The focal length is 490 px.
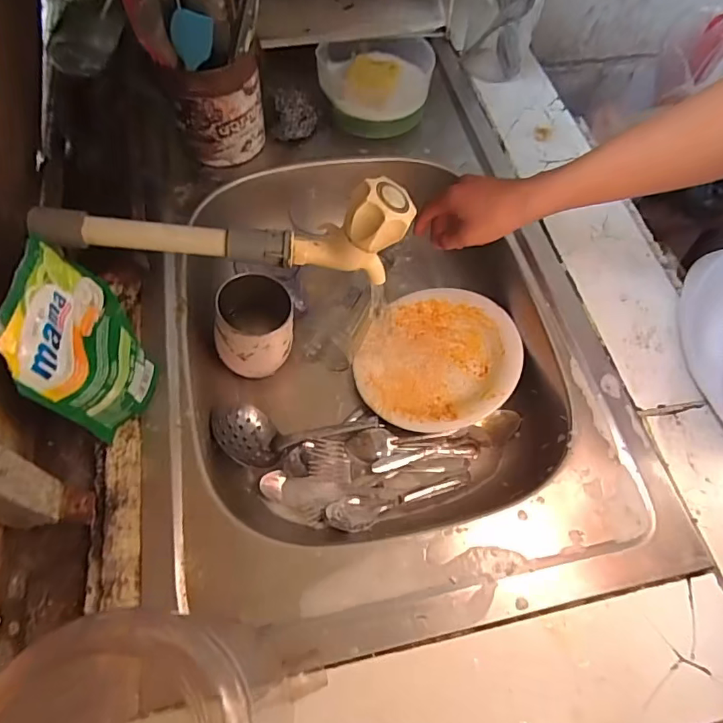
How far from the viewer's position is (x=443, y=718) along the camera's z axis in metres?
0.353

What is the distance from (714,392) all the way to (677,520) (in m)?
0.136

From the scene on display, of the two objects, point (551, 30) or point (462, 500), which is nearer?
point (462, 500)

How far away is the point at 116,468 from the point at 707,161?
55.8 centimetres

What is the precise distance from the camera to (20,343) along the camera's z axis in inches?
12.53

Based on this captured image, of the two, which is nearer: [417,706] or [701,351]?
[417,706]

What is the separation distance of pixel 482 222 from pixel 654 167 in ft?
0.497

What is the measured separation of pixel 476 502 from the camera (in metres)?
0.523

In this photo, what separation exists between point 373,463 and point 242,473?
0.144m

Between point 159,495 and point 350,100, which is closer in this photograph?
point 159,495

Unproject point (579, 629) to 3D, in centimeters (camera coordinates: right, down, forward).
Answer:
(17.2, 21.2, 38.6)

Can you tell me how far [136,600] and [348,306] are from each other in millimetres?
400

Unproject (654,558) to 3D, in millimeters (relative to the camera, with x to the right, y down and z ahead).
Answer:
(247, 166, 412)

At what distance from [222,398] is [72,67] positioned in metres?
0.494

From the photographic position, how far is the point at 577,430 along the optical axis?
46.9 cm

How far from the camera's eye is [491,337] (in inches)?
23.05

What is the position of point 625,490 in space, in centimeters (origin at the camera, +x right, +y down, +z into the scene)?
(23.8, 11.6, 44.1)

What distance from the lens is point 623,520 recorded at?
427 mm

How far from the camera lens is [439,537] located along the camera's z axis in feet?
1.362

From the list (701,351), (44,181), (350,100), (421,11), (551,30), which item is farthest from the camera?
(551,30)

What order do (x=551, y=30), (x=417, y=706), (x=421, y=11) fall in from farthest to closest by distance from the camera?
(x=551, y=30), (x=421, y=11), (x=417, y=706)

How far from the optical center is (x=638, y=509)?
0.432 metres

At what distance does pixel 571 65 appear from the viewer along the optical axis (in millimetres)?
1141
